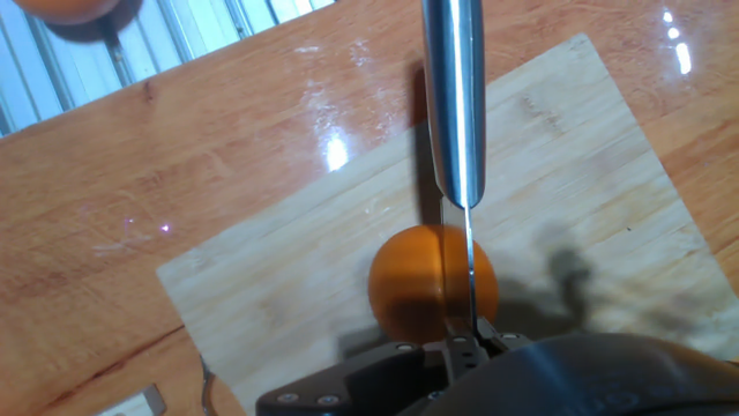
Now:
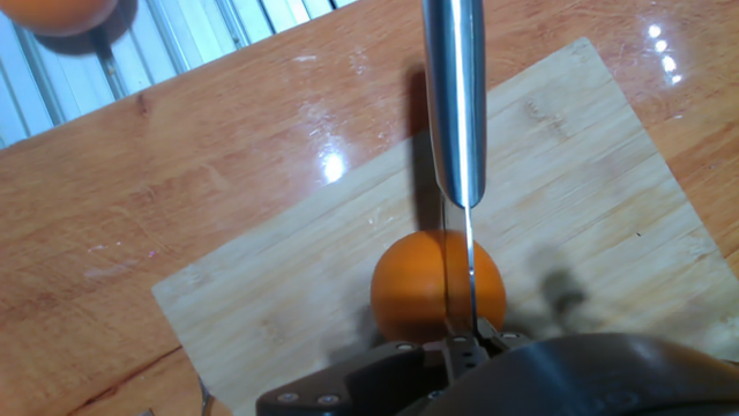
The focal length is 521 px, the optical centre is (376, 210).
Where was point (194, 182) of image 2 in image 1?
[198, 168]
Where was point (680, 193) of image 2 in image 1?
[672, 190]
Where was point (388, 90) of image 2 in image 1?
[388, 82]
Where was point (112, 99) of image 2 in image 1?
[119, 86]
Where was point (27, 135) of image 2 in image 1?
[37, 120]
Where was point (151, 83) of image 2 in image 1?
[157, 71]
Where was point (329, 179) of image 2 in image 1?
[329, 169]
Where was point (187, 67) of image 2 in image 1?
[192, 55]
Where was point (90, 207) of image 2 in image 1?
[98, 190]
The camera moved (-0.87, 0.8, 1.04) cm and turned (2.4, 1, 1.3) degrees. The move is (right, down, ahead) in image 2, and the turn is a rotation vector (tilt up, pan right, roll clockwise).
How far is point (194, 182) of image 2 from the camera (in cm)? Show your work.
In image 1: (198, 168)
Lens distortion: small
With the camera's turn undone = (198, 168) rotated by (-2.4, -1, -1.3) degrees = (188, 194)
Parallax in y = 194 - 182 = 12 px
Pixels from centre = 194 - 210 = -16 px
Depth = (focal length * move down - pixels from centre * move ahead) / parallax = (521 * 0.8 - (-16) * 1.04) / 12 = (416.8 - (-16.64)) / 12 = 433.44 / 12 = 36.1 cm
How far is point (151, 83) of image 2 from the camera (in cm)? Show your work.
In image 1: (157, 71)
Lens distortion: small
With the camera's turn undone = (157, 71) rotated by (-2.4, -1, -1.3) degrees = (146, 98)
Parallax in y = 98 - 83 = 15 px
Pixels from centre = 98 - 210 = -112 px
Depth = (focal length * move down - pixels from centre * move ahead) / parallax = (521 * 0.8 - (-112) * 1.04) / 15 = (416.8 - (-116.48)) / 15 = 533.28 / 15 = 35.6 cm
